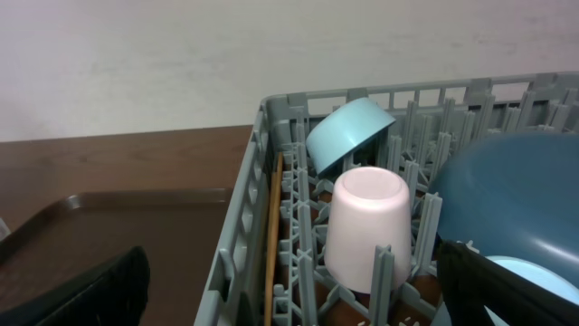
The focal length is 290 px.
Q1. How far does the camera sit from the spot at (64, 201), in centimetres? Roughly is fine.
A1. 43 centimetres.

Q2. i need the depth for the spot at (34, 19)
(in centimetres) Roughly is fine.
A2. 55 centimetres.

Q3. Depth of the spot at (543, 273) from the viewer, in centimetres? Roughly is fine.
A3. 15 centimetres.

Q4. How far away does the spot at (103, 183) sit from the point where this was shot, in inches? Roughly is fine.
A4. 19 inches.

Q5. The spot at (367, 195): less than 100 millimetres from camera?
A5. No.

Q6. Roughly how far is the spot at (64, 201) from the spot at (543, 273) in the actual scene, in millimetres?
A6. 534 millimetres.

